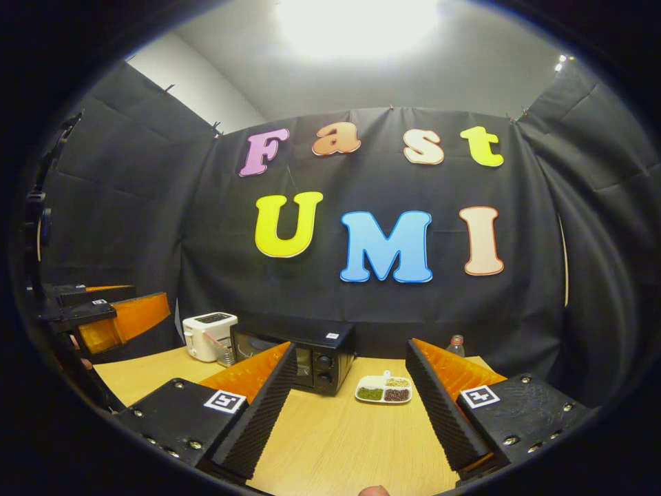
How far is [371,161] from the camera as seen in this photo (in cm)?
88.5

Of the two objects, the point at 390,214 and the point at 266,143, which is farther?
the point at 266,143

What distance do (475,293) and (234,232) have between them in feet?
3.543

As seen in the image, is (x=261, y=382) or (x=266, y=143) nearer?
(x=261, y=382)

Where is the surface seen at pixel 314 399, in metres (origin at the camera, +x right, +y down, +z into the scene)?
(-0.054, 0.458, 0.457)

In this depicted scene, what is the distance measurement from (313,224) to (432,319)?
24.81 inches

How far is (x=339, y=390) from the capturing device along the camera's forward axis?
508 mm

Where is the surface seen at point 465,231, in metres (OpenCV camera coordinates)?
(0.512, -0.076, 0.723)

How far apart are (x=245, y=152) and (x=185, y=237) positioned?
63.1 centimetres

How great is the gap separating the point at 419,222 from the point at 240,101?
2.577 metres

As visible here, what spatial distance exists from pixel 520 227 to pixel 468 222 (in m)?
0.257

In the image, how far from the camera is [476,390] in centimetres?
5.8

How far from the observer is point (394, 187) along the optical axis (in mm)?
831

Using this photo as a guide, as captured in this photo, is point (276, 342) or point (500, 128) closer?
point (276, 342)

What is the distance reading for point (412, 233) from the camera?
773 mm

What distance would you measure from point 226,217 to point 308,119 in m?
0.760

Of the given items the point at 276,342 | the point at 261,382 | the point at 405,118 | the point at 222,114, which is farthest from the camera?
the point at 222,114

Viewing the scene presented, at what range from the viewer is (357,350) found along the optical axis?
76.9 centimetres

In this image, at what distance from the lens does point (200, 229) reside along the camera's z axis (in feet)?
3.381

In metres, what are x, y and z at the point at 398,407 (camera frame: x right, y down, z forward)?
(0.161, 0.457, 0.397)

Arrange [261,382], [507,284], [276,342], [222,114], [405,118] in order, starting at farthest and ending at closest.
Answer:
[222,114] → [405,118] → [507,284] → [276,342] → [261,382]

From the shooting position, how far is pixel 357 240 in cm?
82.5

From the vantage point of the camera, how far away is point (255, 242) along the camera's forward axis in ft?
3.112
